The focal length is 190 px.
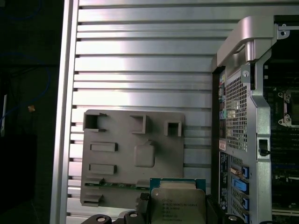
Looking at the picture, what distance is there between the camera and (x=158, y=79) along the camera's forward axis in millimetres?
409

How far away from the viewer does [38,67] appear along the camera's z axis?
1301mm

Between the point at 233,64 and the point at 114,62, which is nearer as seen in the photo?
the point at 233,64

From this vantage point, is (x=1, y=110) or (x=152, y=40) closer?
(x=152, y=40)

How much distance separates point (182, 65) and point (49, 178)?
4.051ft

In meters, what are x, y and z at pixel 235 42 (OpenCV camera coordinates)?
(0.121, -0.102, 0.260)

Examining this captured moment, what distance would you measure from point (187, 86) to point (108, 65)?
18.5cm

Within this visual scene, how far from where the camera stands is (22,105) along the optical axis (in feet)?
4.218

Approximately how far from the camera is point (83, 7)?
1.439 feet

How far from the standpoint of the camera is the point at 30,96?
1.287 metres

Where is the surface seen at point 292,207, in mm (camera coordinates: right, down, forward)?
(269, 176, 346)

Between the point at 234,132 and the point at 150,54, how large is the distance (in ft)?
0.800

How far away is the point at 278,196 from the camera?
352mm

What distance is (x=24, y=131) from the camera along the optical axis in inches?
49.95

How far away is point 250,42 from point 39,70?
1420 millimetres

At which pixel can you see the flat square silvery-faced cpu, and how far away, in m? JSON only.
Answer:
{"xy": [179, 206], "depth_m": 0.121}

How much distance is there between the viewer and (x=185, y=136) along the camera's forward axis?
0.396 m

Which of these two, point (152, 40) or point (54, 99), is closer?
point (152, 40)
